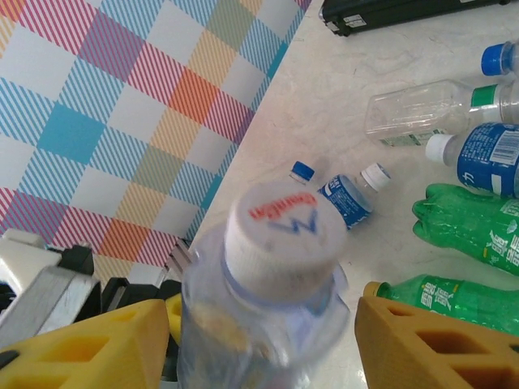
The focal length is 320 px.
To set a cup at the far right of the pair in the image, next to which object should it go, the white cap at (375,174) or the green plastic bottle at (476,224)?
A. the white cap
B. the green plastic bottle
B
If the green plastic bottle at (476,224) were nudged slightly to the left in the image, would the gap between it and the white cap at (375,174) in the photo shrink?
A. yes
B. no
A
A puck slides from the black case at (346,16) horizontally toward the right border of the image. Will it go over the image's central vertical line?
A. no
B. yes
A
